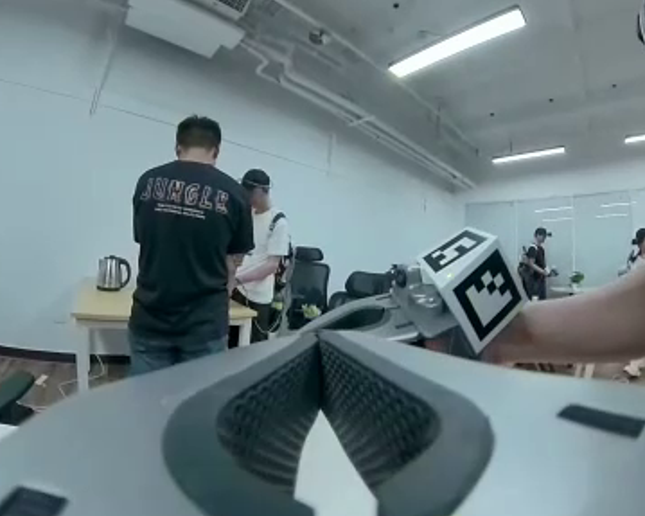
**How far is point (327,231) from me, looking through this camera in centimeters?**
350 centimetres

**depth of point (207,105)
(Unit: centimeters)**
233 centimetres

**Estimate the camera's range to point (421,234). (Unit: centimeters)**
492 centimetres

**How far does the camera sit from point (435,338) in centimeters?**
21 centimetres

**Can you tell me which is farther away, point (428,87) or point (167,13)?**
Point (428,87)

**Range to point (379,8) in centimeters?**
206 centimetres

